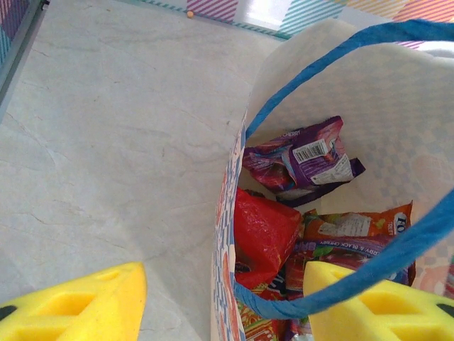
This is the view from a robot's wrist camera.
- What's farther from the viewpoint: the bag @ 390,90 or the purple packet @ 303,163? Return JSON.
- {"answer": "purple packet"}
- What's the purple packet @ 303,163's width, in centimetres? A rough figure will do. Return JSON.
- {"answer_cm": 10}
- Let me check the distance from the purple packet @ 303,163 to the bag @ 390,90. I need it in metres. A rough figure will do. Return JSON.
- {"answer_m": 0.11}
